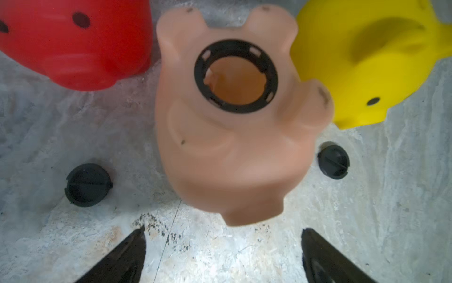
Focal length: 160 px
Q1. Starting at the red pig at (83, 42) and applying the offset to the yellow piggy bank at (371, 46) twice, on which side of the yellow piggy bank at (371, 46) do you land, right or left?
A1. right

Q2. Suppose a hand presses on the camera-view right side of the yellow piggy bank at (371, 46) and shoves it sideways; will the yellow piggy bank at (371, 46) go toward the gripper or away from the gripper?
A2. toward the gripper

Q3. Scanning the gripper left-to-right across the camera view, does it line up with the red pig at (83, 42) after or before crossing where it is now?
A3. before

